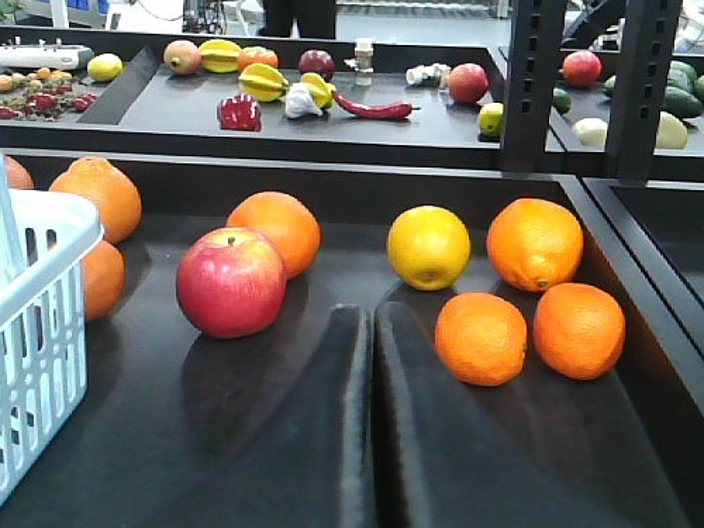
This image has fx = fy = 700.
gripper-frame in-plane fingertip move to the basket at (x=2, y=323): 18.8 centimetres left, then 13.0 centimetres down.
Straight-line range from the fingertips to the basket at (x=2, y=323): 31.5 centimetres.
